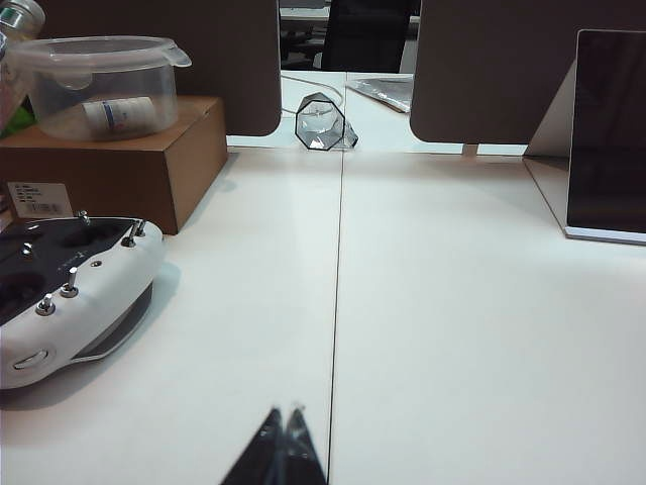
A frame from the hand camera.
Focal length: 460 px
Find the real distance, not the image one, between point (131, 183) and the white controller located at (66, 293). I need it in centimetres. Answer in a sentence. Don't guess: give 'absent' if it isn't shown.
Point (131, 183) and the white controller located at (66, 293) sit about 19 centimeters from each other.

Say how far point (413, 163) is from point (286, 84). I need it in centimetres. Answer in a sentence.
Going straight from point (413, 163) to point (286, 84) covers 57 centimeters.

